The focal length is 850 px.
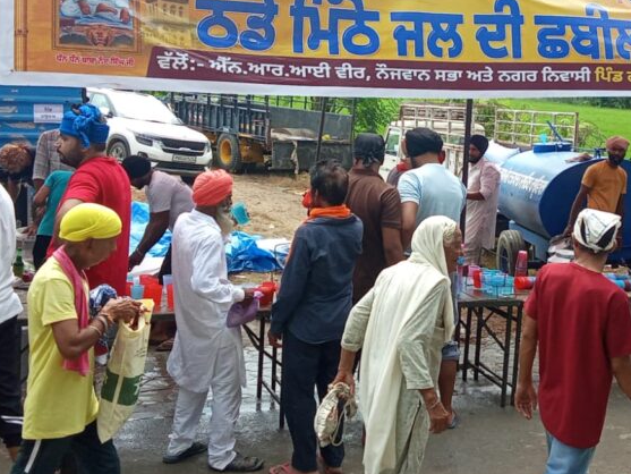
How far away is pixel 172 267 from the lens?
194 inches

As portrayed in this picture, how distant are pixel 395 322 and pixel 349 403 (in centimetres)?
57

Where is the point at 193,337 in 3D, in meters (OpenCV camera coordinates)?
(-0.68, 0.57, 4.99)

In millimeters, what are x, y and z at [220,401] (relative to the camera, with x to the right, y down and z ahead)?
(-532, 937, 5007)

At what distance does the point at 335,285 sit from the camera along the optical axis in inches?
181

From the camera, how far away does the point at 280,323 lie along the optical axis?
466 centimetres

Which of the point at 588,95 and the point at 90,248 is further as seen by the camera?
the point at 588,95

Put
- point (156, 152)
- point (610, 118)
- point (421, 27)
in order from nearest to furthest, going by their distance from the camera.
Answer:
1. point (421, 27)
2. point (156, 152)
3. point (610, 118)

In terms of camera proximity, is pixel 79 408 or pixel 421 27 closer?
pixel 79 408

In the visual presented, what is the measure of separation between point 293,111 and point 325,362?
13.8 metres

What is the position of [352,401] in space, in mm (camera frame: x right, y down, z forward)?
(187, 801, 4194)

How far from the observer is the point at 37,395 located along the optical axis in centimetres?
356

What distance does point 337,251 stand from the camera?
4.56 meters

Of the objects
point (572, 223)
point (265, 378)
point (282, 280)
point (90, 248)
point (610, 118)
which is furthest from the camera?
point (610, 118)

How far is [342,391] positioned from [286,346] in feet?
2.28

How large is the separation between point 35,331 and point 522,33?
3.83m

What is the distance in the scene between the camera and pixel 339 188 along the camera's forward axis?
454cm

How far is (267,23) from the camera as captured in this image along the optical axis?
17.8ft

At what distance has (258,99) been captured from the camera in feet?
69.0

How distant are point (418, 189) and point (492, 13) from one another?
145cm

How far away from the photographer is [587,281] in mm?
3457

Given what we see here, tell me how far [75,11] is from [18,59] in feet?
1.40

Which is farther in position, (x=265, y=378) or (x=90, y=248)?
(x=265, y=378)
